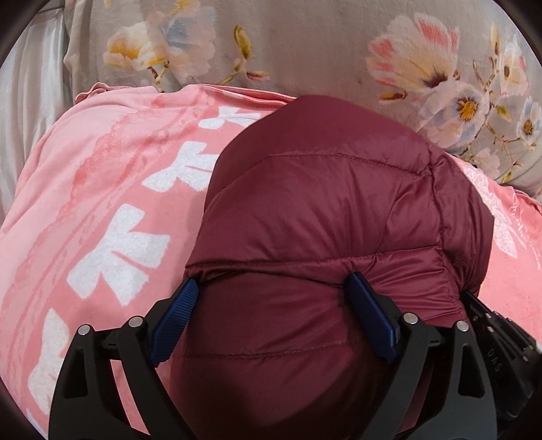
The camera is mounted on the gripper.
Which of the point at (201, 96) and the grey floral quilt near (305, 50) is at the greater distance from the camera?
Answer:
point at (201, 96)
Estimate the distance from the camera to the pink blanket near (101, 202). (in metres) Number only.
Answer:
0.204
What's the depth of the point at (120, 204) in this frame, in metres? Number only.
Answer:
0.203
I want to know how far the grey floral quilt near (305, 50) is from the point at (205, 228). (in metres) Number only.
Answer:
0.344
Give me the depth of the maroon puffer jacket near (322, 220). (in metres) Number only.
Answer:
0.099
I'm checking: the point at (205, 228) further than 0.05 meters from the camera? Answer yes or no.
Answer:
yes
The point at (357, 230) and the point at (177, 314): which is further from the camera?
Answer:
point at (357, 230)
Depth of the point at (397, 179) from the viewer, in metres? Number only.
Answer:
0.112
